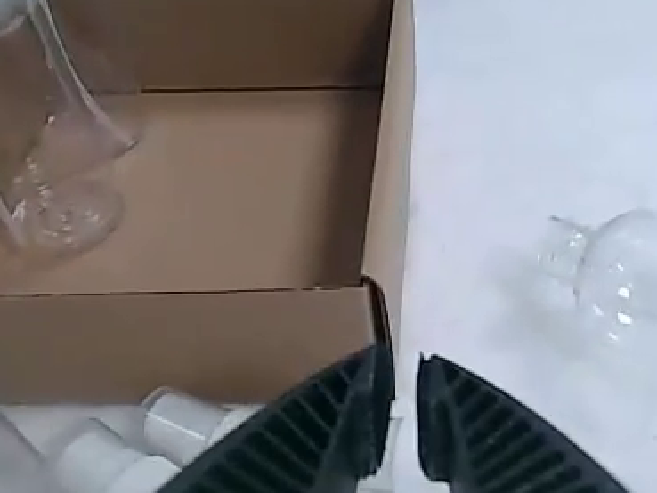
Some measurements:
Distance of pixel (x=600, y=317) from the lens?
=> Approximately 11 in.
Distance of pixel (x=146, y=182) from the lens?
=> Approximately 15 in.
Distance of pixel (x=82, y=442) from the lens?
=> Approximately 10 in.
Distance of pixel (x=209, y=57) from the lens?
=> Approximately 16 in.
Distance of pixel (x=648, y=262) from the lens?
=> Approximately 12 in.
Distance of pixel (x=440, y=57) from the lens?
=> Approximately 16 in.
